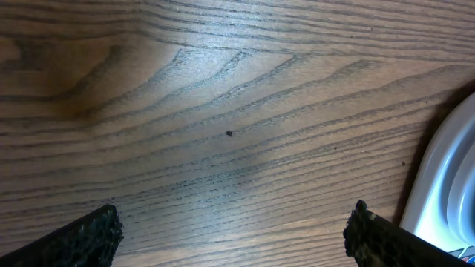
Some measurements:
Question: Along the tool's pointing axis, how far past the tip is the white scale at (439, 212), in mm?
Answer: 80

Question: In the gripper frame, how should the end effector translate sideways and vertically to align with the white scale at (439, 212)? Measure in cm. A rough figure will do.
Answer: 17 to the right, then 7 down

